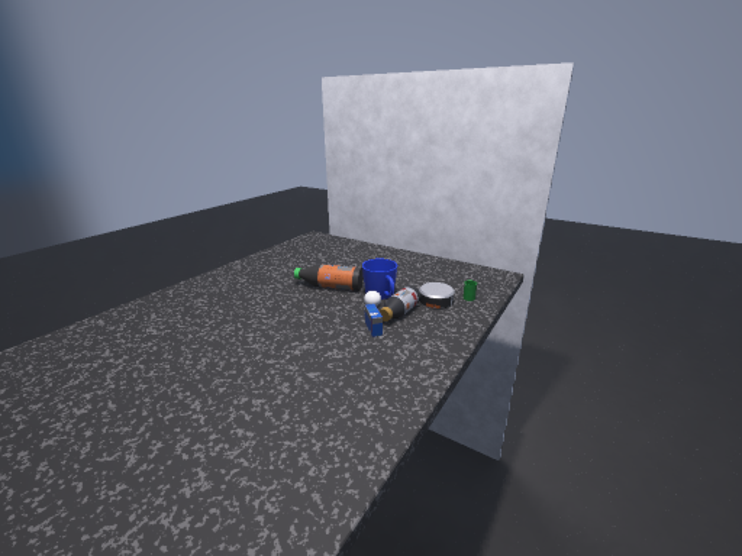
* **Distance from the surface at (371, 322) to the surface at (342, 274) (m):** 0.223 m
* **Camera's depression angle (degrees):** 24 deg
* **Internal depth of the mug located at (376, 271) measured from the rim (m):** 0.073 m
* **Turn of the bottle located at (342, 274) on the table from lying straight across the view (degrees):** 13 deg
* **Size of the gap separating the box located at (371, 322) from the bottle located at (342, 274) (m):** 0.138 m
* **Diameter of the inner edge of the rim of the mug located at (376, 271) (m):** 0.083 m
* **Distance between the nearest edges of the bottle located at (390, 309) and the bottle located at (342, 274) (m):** 0.113 m
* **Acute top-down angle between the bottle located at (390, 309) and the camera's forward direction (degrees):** 36 deg
